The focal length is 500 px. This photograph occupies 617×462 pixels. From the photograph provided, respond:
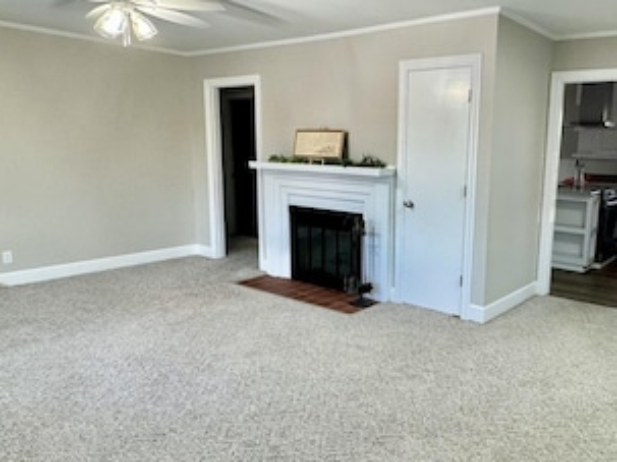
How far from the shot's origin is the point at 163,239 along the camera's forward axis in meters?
6.39

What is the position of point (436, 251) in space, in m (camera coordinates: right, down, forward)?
(1.11, 0.17, 4.08)

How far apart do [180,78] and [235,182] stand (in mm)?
1837

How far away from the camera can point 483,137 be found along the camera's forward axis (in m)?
3.64

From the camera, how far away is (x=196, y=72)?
621cm

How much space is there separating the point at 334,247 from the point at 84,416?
102 inches

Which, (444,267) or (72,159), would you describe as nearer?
(444,267)

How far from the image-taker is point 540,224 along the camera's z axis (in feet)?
14.5

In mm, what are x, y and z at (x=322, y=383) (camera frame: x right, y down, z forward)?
(124, 906, 3002)

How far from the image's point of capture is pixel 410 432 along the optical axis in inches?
95.2

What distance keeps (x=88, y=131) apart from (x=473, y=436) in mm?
4884

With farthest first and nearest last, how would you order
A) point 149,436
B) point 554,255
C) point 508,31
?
point 554,255 → point 508,31 → point 149,436

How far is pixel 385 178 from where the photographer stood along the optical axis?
436cm

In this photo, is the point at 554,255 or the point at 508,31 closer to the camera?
the point at 508,31

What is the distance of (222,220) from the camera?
6.33 meters

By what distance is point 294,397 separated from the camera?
9.39ft

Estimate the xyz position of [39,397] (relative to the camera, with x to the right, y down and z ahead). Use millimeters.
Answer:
(-1384, 910, 3081)

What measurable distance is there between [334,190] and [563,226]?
106 inches

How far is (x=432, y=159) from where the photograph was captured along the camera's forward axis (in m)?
4.01

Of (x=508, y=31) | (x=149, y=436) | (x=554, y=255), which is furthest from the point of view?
(x=554, y=255)

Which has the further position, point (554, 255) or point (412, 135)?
point (554, 255)

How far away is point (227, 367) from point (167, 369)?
349mm

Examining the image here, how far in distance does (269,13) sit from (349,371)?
9.14 ft
